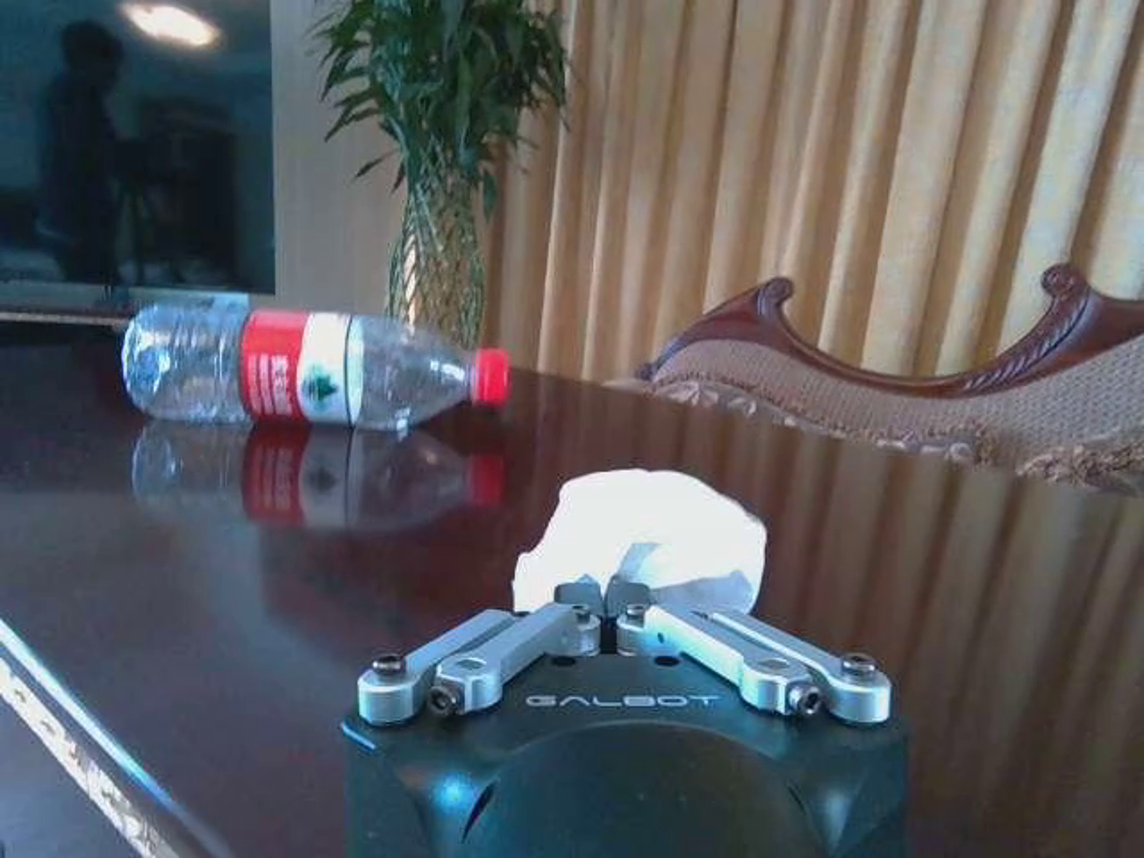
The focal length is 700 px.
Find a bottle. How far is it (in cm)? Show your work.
Pixel: (208, 365)
Edge pixels: (122, 359), (505, 376)
Size in pixels = √((505 - 122)² + (376 - 359)²) = 383 px
Physical size ≈ 20.7 cm
Distance = focal length × physical size / size in pixels = 700 × 20.7 / 383 = 37.8 cm
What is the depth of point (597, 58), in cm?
238.7
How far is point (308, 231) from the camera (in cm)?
260.3
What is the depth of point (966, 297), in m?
1.88
